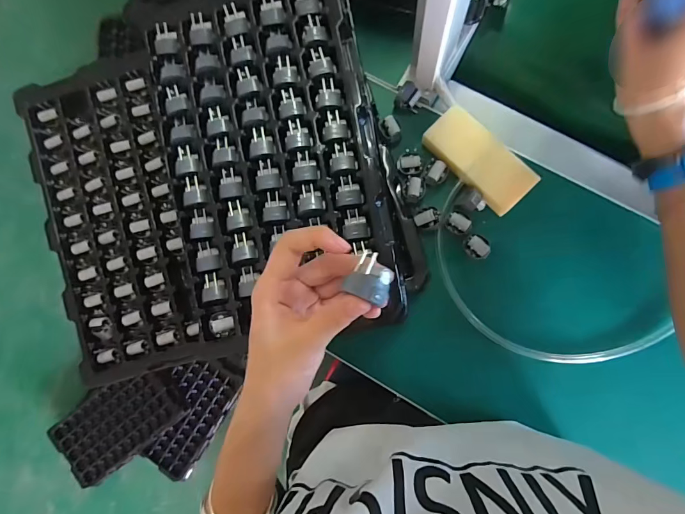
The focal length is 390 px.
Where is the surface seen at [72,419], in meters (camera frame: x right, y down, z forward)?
(-0.826, 0.499, 1.190)

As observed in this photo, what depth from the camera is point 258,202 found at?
0.38 m

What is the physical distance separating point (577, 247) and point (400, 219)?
0.607 ft

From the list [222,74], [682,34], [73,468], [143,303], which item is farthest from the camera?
[73,468]

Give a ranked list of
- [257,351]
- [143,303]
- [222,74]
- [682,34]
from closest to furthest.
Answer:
1. [257,351]
2. [682,34]
3. [222,74]
4. [143,303]

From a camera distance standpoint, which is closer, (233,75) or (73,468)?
(233,75)

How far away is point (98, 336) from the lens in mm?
441

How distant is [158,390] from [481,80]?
3.825ft

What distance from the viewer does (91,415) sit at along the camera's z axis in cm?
119.1

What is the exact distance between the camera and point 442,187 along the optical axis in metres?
0.43

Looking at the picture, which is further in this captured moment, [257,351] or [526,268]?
[526,268]

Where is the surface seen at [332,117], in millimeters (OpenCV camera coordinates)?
(-9, -134, 378)

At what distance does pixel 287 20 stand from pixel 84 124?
0.28m

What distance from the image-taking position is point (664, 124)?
33.7 centimetres

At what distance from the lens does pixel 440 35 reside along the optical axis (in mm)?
348

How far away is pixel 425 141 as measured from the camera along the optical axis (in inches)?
16.54

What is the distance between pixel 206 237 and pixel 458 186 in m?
0.27

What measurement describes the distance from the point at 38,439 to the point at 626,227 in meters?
1.72

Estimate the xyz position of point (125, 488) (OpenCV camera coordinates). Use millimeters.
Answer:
(-688, 732, 1222)

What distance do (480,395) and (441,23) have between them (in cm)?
35.8

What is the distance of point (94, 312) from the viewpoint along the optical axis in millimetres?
447

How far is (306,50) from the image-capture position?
0.38 m

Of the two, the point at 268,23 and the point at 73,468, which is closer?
the point at 268,23
